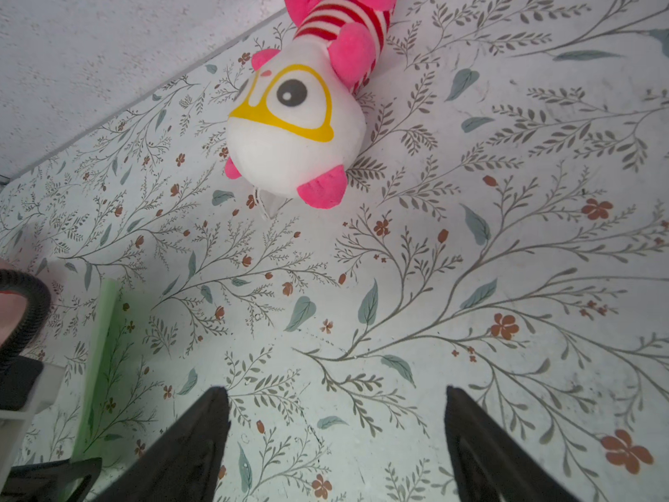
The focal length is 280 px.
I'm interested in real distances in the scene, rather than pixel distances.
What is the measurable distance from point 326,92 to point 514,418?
0.749ft

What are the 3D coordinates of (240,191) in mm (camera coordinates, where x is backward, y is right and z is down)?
(-303, -102, -61)

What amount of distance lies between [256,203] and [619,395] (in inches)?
11.72

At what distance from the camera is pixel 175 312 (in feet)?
0.979

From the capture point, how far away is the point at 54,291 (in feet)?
1.309

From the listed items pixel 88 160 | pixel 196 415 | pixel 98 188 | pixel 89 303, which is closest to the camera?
pixel 196 415

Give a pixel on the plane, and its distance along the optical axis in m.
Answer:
(101,361), 0.325 m

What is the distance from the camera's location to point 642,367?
152 millimetres

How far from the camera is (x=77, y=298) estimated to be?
0.375 m

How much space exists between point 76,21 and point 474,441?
592 millimetres

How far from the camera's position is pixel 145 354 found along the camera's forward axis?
301 millimetres

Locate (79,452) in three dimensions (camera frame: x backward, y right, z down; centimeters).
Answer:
(-30.4, -27.0, 19.8)

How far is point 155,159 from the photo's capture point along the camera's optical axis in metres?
0.379

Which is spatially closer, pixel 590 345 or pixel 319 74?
pixel 590 345

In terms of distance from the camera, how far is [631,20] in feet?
0.627

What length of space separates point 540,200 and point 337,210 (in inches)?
5.92

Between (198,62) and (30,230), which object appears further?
(30,230)

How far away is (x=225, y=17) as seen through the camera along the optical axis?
0.387 meters
